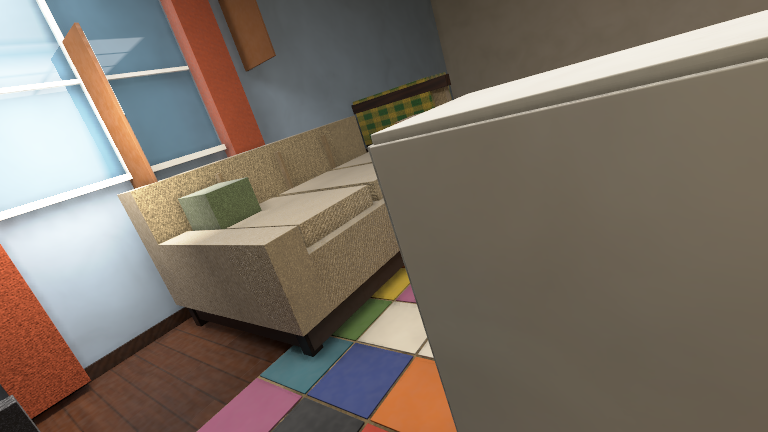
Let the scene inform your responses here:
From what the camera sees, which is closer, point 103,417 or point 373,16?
point 103,417

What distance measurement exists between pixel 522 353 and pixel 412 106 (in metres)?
3.314

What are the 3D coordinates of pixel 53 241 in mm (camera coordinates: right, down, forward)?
(-1844, 142, 2052)

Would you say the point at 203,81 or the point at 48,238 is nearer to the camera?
the point at 48,238

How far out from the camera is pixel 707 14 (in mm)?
3882

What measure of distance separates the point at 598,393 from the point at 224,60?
3.047 metres

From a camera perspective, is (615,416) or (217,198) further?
(217,198)

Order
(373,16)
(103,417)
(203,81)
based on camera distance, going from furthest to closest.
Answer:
(373,16) → (203,81) → (103,417)

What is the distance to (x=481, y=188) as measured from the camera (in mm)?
433

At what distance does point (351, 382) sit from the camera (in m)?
1.444

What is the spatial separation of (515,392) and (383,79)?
14.301ft

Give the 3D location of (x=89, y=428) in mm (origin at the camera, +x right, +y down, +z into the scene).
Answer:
(-1380, 996, 1723)

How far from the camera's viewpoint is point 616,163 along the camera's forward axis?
0.344 metres

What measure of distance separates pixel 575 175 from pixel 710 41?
0.165 m

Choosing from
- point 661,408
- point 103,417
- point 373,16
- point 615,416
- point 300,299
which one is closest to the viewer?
point 661,408

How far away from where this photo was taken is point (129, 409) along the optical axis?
5.806 feet

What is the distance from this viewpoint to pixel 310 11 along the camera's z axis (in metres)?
3.599

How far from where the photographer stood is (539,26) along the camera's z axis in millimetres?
4778

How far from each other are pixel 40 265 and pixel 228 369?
1.216 metres

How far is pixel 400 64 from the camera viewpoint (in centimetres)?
474.2

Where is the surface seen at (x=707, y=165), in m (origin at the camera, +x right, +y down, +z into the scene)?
(0.270, -0.042, 0.307)

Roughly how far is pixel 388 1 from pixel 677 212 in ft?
16.570

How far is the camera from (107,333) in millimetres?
2222
